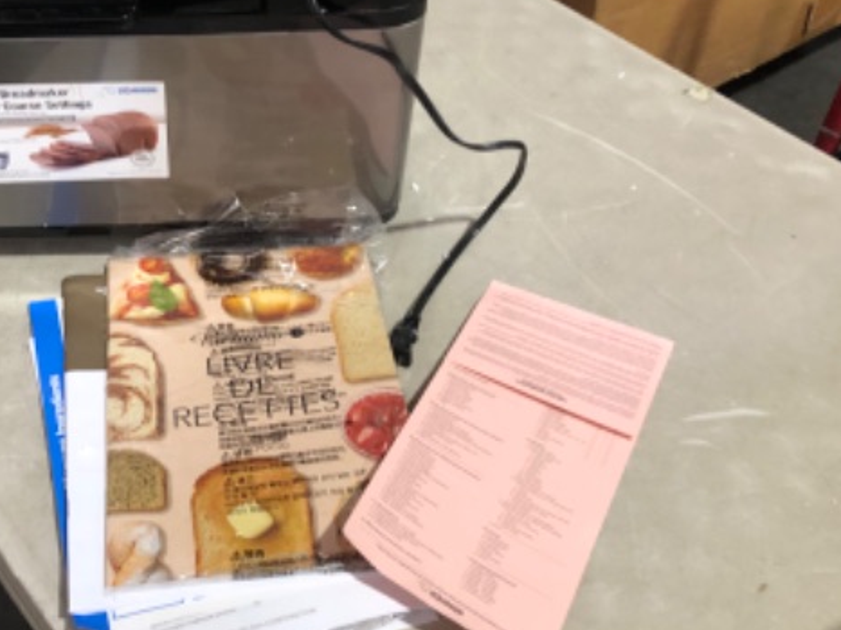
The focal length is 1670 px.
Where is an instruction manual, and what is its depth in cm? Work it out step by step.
Position in the image: (510, 467)
Endpoints: (445, 614), (578, 312)
Apparent size = sqrt((578 - 445)^2 + (614 - 312)^2) = 330 px
True size ≈ 20.0 cm
Depth = focal length * true size / apparent size = 1670 * 20.0 / 330 = 101.2 cm
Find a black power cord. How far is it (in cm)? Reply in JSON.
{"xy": [413, 85], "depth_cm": 106.1}
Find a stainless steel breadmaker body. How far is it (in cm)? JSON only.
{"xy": [98, 6], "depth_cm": 100.8}
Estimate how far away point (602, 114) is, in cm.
123.6
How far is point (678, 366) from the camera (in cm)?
107.0
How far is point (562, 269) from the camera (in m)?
1.13
